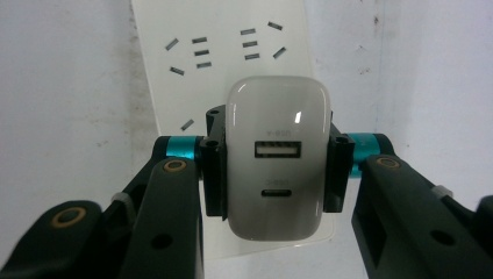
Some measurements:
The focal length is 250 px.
farthest of the white charger at [277, 166] and the power strip at [224, 44]	power strip
length of the white charger at [277, 166] (cm)	6
the white charger at [277, 166] width estimate (cm)	4
